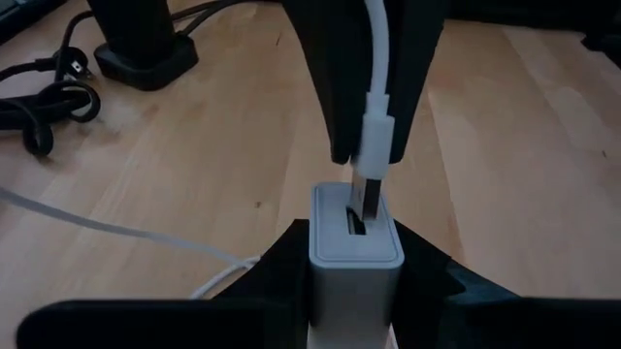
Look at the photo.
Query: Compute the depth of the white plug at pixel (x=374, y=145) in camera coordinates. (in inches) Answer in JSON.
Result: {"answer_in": 3}
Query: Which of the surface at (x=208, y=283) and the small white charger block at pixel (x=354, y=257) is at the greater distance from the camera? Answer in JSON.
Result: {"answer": "surface at (x=208, y=283)"}
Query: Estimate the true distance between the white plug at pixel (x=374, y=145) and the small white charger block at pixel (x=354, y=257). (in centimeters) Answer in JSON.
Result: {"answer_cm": 3}
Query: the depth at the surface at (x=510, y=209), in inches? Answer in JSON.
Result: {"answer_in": 9}
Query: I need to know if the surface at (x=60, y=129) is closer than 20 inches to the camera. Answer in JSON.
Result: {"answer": true}
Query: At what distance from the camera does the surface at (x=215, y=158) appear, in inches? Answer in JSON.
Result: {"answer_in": 10}
